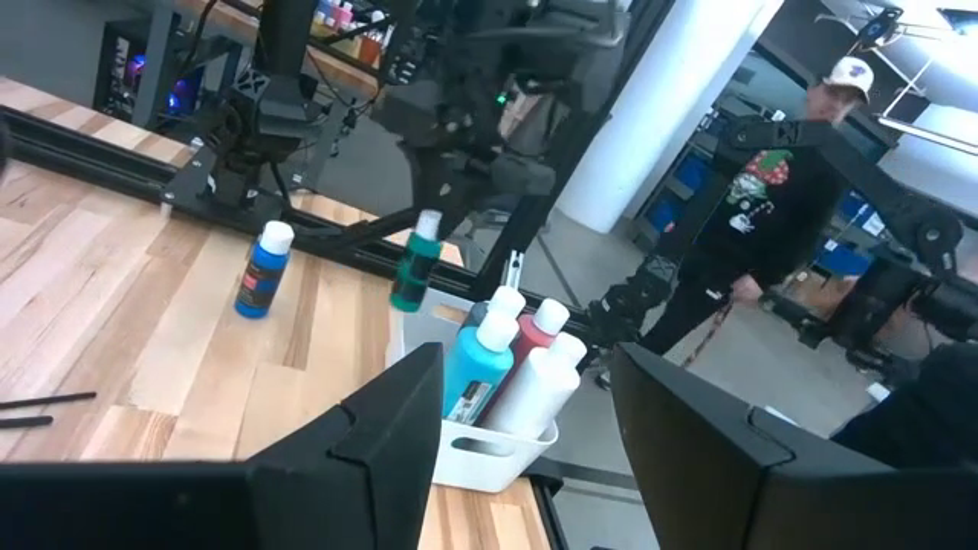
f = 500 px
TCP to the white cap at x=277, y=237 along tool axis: 13.8in
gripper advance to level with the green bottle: 13.4in
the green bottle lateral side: left
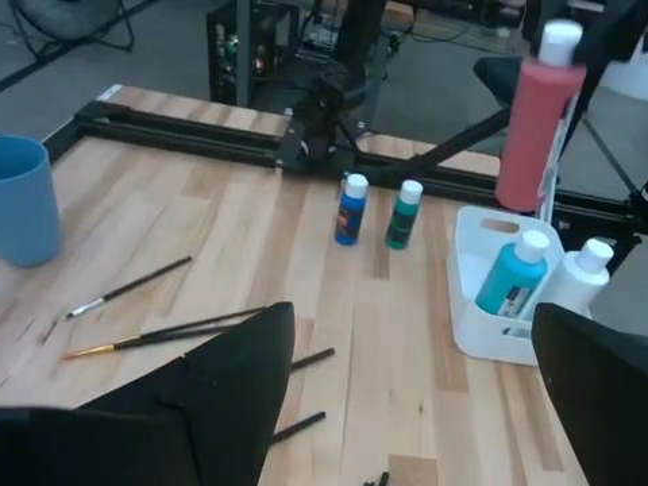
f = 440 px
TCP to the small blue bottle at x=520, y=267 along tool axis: 11.6in
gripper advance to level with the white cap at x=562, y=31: 9.7in
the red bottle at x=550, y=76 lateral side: right
